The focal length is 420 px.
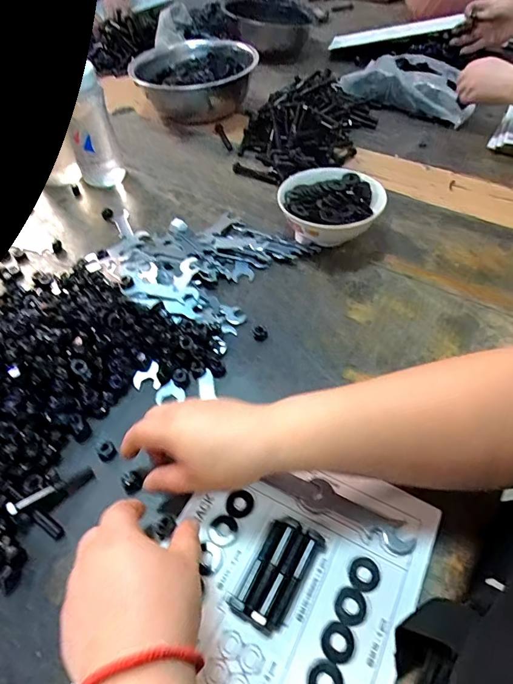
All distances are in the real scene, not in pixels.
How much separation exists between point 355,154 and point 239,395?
53.2cm

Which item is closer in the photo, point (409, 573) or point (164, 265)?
point (409, 573)

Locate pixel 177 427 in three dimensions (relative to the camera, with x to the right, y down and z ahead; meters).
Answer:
(-0.060, 0.065, 0.322)

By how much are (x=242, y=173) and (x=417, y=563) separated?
2.060ft

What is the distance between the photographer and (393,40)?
3.640 ft

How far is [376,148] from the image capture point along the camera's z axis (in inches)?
31.10

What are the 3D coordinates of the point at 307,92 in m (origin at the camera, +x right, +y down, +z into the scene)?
(0.096, -0.472, 0.803)

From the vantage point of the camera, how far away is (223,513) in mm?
363

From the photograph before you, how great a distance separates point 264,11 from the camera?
53.04 inches

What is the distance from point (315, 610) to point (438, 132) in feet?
2.67

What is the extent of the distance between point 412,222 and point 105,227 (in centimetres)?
45.9

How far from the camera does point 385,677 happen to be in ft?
0.94

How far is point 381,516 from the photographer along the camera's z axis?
356mm

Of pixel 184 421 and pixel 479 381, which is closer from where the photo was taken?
pixel 479 381

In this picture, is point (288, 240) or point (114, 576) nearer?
point (114, 576)

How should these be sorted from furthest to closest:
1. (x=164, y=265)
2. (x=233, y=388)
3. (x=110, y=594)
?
(x=164, y=265) > (x=233, y=388) > (x=110, y=594)

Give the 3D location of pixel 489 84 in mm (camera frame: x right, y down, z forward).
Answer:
(402, -445, 734)

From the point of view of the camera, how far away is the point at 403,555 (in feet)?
1.10

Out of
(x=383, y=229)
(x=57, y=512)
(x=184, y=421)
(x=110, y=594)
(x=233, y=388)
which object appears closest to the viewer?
(x=110, y=594)

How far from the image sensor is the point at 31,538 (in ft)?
1.17

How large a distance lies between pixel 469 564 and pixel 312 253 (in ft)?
1.31

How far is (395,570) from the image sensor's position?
1.082 ft

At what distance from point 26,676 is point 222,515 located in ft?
0.56
